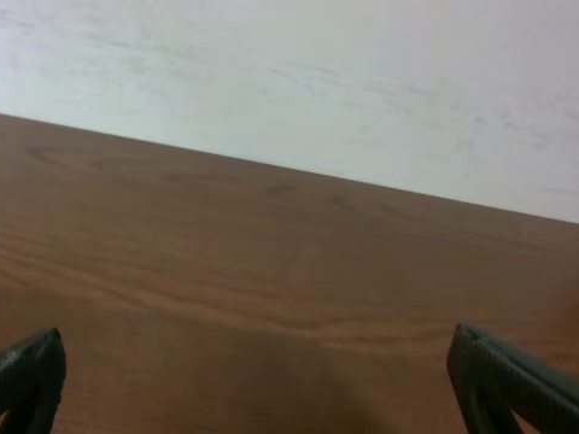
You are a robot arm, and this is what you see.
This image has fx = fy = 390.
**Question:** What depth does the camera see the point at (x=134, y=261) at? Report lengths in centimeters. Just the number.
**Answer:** 35.3

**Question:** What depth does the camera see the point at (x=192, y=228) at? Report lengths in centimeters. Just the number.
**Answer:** 41.6

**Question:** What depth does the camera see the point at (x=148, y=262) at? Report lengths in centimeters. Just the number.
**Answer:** 35.6

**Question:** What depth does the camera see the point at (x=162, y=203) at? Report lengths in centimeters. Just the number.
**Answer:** 44.6

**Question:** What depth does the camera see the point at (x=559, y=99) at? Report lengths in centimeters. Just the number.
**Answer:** 55.2

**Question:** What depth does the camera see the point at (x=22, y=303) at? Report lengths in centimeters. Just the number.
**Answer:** 28.4

